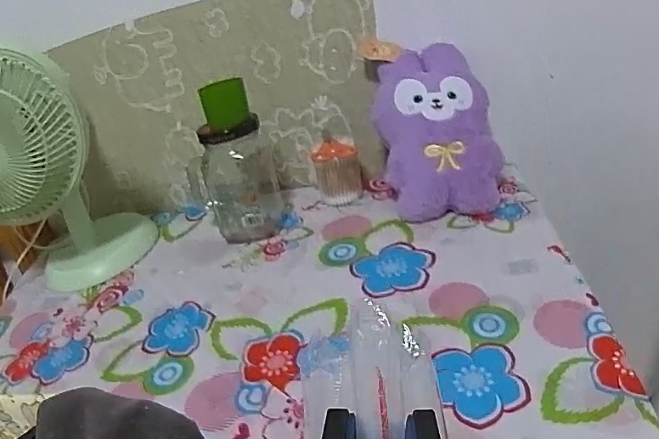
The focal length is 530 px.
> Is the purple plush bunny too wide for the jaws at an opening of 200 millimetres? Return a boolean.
False
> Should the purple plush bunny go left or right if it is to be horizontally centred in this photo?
Left.
